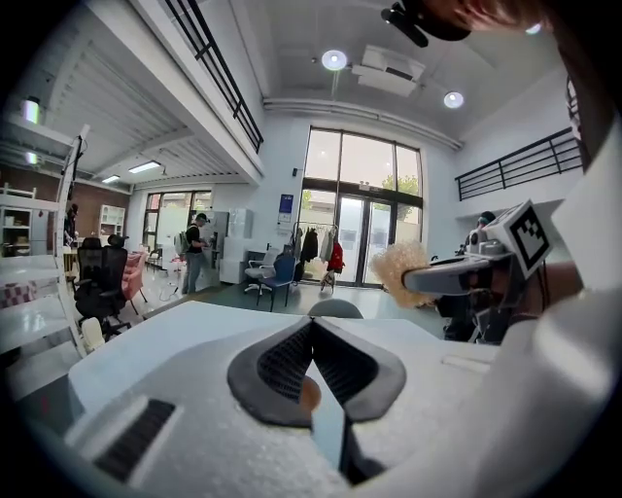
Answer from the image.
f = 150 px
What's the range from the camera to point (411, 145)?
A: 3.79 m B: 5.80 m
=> A
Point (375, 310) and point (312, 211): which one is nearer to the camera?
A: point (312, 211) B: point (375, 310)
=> B
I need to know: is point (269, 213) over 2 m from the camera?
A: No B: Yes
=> B
